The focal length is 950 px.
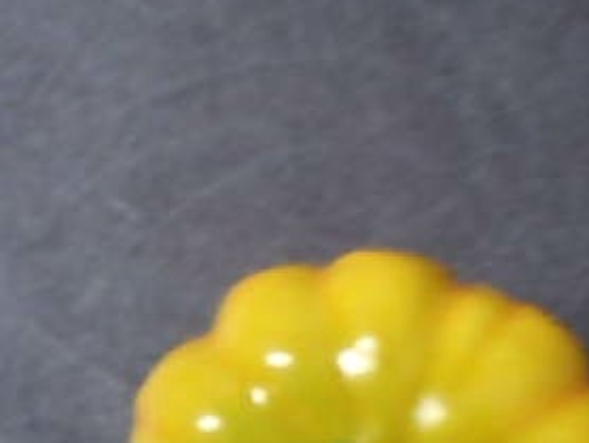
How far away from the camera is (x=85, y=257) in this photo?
7.57 inches

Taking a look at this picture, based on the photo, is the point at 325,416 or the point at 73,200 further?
the point at 73,200

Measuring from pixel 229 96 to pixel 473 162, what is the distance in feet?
0.17

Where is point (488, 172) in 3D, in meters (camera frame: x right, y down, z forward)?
(0.038, -0.010, 0.186)

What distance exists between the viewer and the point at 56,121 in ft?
0.66

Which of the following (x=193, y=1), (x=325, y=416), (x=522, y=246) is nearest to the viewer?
(x=325, y=416)

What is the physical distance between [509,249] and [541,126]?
0.03 m

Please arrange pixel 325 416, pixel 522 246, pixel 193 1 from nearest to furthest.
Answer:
1. pixel 325 416
2. pixel 522 246
3. pixel 193 1

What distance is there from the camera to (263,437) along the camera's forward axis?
12.8 cm

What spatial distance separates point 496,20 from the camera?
19.5 centimetres

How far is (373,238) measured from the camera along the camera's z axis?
186 millimetres

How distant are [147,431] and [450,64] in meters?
0.10

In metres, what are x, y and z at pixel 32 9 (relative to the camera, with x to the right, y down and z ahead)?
(-0.053, -0.043, 0.209)

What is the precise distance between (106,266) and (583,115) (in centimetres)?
9.8

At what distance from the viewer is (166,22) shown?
8.03 inches

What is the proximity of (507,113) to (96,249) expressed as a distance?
85mm

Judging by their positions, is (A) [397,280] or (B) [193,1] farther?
(B) [193,1]

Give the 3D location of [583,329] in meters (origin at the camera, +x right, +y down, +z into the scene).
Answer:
(0.054, 0.020, 0.175)

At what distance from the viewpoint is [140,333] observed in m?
0.19

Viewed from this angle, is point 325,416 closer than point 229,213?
Yes

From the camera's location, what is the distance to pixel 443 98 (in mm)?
192

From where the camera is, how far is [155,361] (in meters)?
0.18
